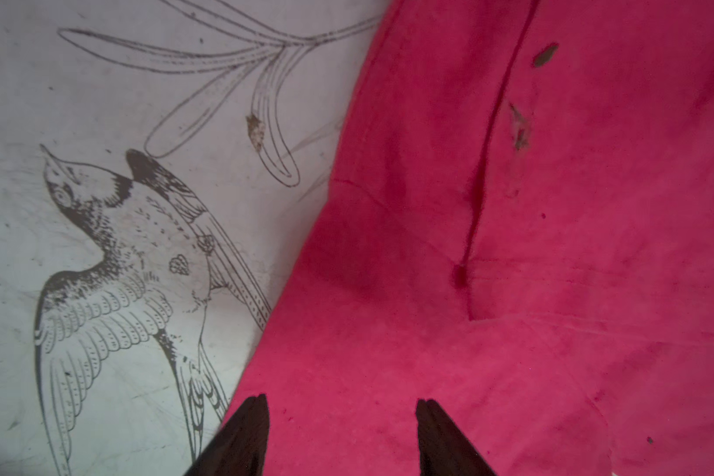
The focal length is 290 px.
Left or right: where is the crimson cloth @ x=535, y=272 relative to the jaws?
From what I can see, right.
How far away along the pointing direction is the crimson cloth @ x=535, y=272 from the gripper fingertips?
Estimated 4.4cm.
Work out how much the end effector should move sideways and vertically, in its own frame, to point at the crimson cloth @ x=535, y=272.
You'd move 8.0cm right and 2.4cm up.
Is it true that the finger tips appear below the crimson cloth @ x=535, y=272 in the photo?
Yes.
